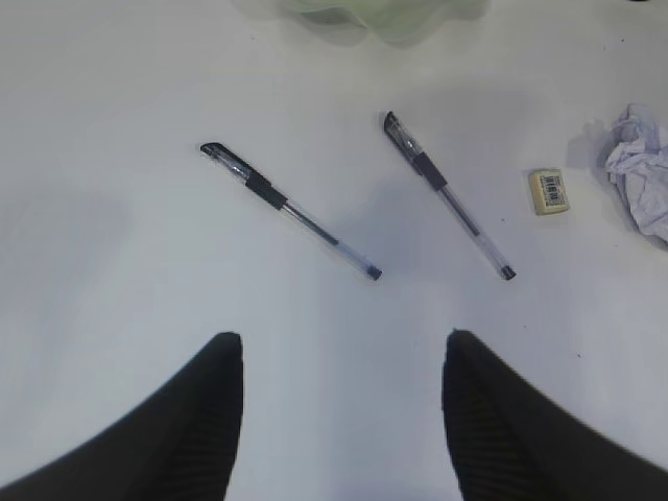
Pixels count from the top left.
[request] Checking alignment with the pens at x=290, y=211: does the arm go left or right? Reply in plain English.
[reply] From what I can see, left.
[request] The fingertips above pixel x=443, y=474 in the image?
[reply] Yes.
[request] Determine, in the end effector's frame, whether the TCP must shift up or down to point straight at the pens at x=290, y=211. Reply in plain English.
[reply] Shift down.
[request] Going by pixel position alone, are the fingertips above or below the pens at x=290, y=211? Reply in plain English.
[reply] In the 2D image, the fingertips are below the pens at x=290, y=211.
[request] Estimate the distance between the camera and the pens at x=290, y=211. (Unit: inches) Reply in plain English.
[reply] I'd estimate 14.0in.
